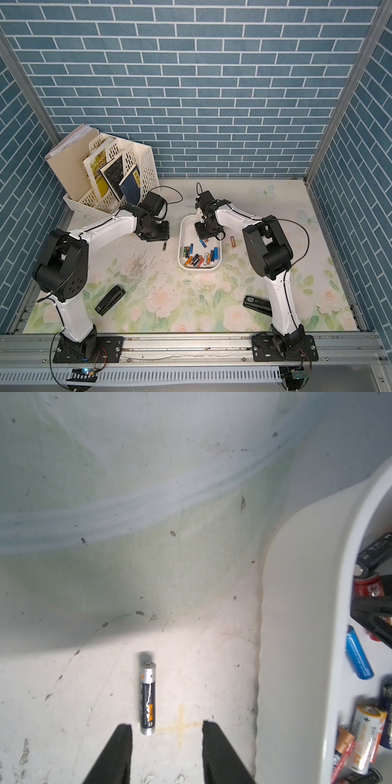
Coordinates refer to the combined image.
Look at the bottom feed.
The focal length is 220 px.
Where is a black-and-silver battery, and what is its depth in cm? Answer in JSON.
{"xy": [147, 699], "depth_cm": 13.3}
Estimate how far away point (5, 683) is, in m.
0.12
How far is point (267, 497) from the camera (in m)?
0.13
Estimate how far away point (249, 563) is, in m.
0.14
